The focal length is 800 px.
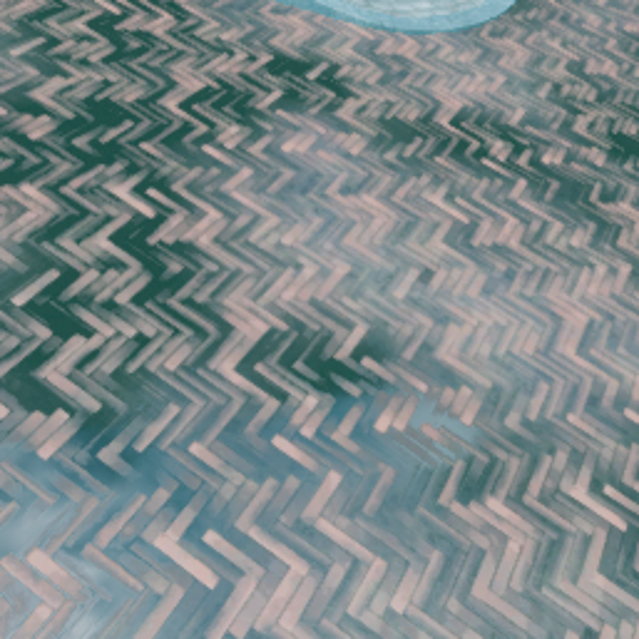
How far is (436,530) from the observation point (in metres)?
4.56

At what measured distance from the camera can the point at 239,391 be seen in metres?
4.72

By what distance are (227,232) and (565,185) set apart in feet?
10.7

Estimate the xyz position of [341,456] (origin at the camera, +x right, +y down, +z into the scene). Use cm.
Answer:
(11, 76, 466)

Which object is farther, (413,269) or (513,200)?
(513,200)

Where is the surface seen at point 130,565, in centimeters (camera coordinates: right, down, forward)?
(-93, 117, 393)

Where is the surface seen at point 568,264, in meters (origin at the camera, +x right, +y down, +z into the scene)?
(1.93, -0.46, 6.36)

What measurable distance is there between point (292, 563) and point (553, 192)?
419cm

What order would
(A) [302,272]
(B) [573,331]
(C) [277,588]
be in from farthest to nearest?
(B) [573,331], (A) [302,272], (C) [277,588]

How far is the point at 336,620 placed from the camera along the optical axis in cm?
409

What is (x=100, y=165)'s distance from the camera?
5.52m

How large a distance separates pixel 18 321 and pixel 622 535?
3.74 metres

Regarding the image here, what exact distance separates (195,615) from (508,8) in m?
7.57

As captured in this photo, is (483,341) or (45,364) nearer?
(45,364)

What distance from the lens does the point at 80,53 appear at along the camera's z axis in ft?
20.4

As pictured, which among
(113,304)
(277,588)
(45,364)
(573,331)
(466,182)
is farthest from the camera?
(466,182)

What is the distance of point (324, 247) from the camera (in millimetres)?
5674

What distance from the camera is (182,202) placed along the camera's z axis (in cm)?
553

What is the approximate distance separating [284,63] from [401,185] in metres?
1.68

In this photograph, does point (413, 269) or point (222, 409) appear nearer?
point (222, 409)

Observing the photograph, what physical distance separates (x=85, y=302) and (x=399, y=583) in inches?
94.0

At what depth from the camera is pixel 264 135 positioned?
20.6 feet

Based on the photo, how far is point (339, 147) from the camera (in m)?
6.45
